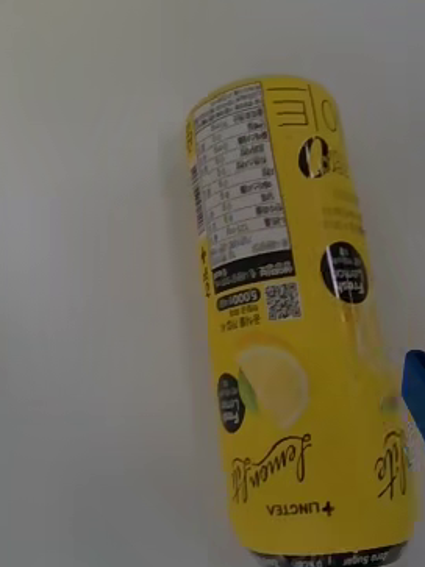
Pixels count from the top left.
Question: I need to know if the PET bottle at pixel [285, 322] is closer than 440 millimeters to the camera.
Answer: yep

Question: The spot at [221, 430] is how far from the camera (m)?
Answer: Maybe 0.224 meters.

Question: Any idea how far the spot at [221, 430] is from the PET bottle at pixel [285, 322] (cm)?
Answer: ~4.6 centimeters

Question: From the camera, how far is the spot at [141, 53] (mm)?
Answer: About 296 millimeters from the camera.

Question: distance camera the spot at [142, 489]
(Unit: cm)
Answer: Its depth is about 25.3 centimeters.

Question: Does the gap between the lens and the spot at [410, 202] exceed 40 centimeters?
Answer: nope

